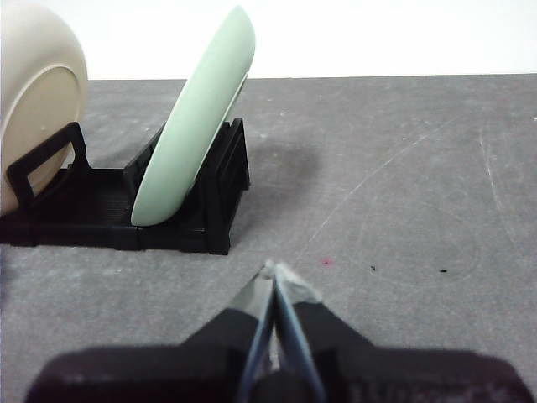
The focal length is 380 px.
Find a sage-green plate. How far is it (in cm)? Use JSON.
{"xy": [207, 96], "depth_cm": 23.8}
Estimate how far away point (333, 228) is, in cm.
34.2
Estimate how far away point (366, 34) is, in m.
0.68
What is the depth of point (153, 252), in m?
0.33
